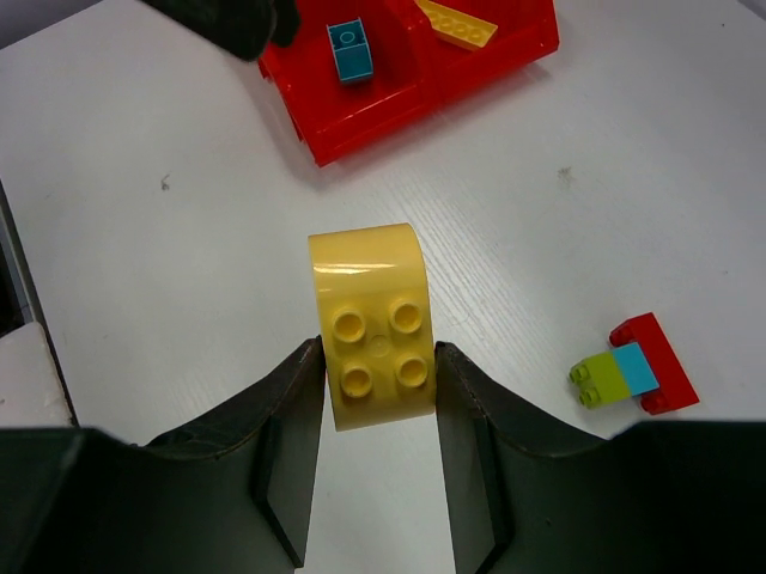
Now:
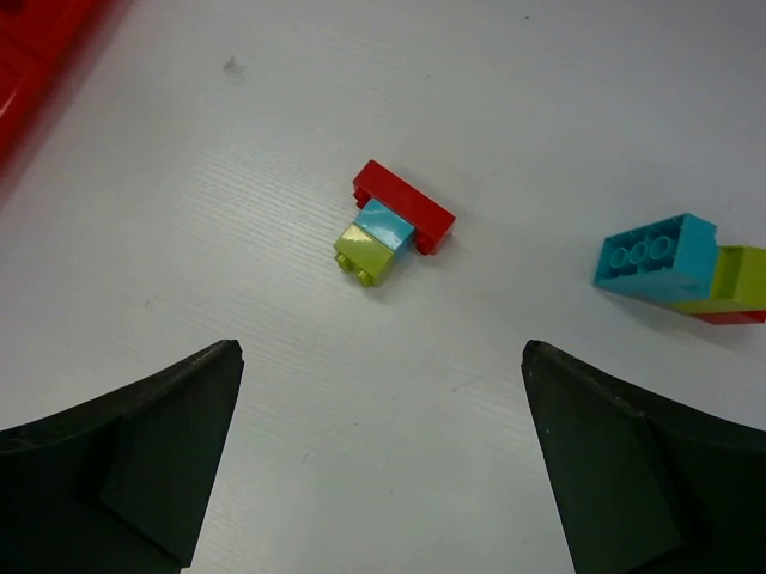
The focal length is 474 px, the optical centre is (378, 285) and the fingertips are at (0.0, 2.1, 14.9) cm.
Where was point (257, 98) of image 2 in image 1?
[573, 208]
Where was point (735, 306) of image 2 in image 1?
out of view
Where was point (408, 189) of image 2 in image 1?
[671, 354]
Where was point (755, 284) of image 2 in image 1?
out of view
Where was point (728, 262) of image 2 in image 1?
out of view
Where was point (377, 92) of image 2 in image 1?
[674, 259]
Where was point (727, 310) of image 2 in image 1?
out of view
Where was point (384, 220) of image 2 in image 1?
[636, 365]
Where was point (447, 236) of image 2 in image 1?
[680, 409]
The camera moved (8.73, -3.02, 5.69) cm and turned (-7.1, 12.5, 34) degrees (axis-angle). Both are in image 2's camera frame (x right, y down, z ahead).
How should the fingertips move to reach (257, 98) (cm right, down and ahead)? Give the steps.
Match in image 1: (573, 208)
Lens distortion: small
With the camera's turn undone = (573, 208) rotated by (7.1, -12.5, -34) degrees = (381, 88)
Parallax in x = 381 − 257 = 124 px
Pixels from centre = 381 − 378 = 3 px
Depth = (focal length × move right − pixels from centre × move ahead) / parallax = (474 × 8.73 − 3 × 5.69) / 124 = (4138.02 − 17.07) / 124 = 4120.95 / 124 = 33.2 cm
Right of the camera ≈ -8.6 cm
Down from the camera ≈ -13.2 cm
Offset = (right, down, depth) − fingertips = (-8.6, -13.2, 33.2) − (0.0, 2.1, 14.9) = (-8.6, -15.3, 18.3) cm
Would the fingertips close on that exact spot? no
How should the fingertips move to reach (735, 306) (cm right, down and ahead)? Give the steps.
Match in image 1: out of view, so can't triangulate
Depth by eye ≈ 24.4 cm
Right of the camera ≈ 18.7 cm
Down from the camera ≈ 1.1 cm
Offset = (right, down, depth) − fingertips = (18.7, 1.1, 24.4) − (0.0, 2.1, 14.9) = (18.7, -1.0, 9.5) cm
Would the fingertips close on that exact spot? no
